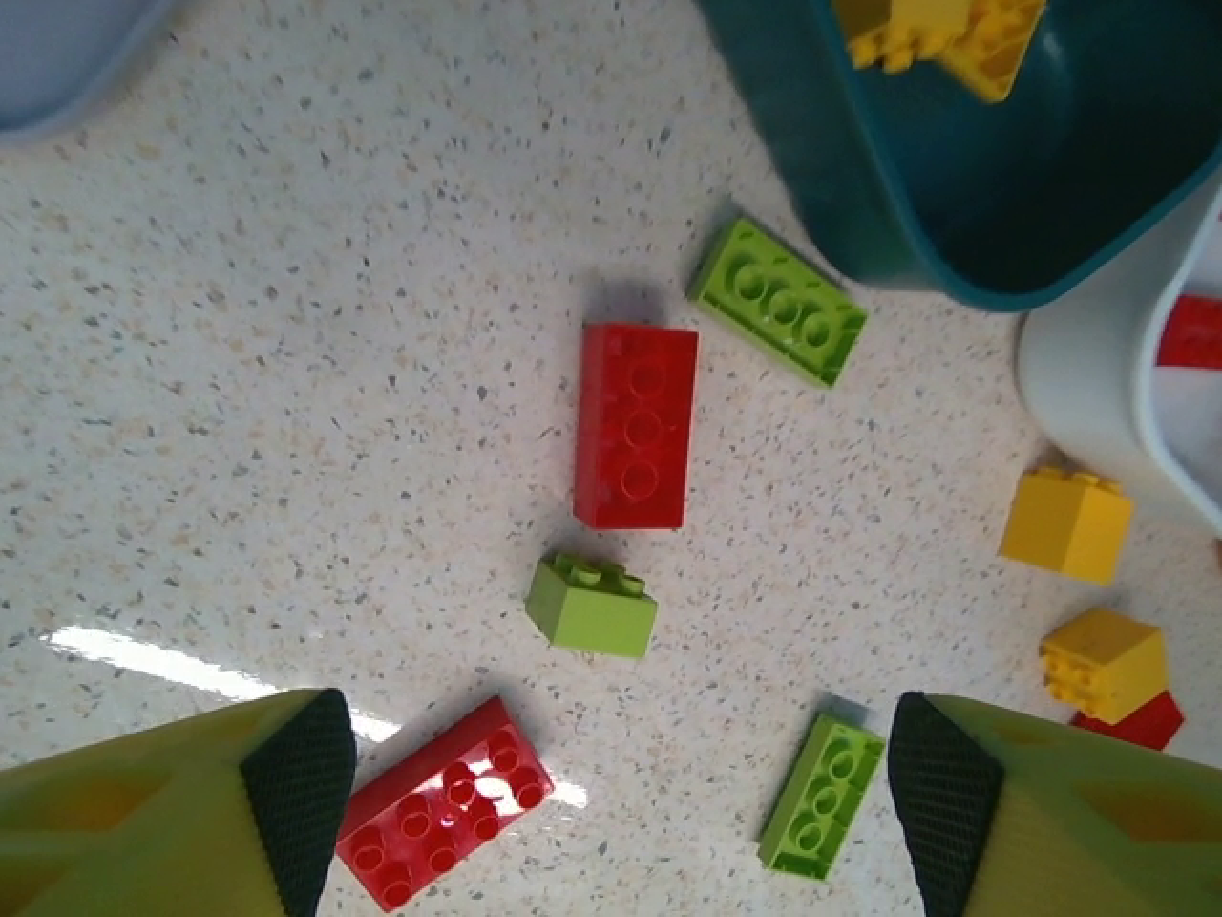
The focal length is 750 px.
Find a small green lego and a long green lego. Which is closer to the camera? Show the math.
Small green lego: at (594, 602), depth ≈ 22.6 cm
Long green lego: at (821, 795), depth ≈ 30.3 cm
Compare the depths: 22.6 < 30.3
Closer: small green lego
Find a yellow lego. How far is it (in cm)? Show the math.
Location: (1066, 522)
Endpoints: (1054, 571), (1083, 473)
Span in the image = √((1083 − 1054)² + (571 − 473)²) = 102 px
True span ≈ 4.3 cm
Distance = focal length × true span / span in the image = 750 × 4.3 / 102 = 31.6 cm
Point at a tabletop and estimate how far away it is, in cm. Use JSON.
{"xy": [287, 287], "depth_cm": 21.1}
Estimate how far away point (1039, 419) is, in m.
0.309
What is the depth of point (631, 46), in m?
0.238
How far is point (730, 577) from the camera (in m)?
0.280
